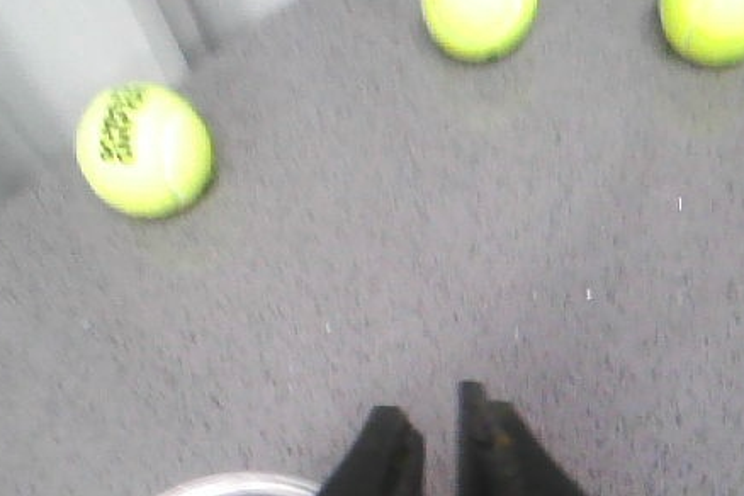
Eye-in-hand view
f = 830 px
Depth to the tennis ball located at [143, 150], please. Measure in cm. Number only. 44.0
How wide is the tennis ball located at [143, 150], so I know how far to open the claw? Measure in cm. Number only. 7.3
